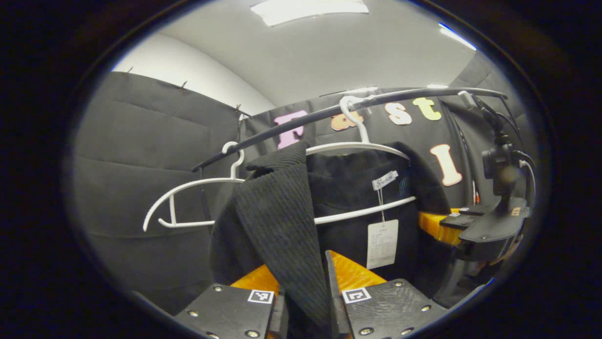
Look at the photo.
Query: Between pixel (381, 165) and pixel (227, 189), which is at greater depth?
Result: pixel (227, 189)
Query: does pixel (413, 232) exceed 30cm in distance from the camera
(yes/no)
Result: no
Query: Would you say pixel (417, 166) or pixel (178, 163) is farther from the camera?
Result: pixel (178, 163)
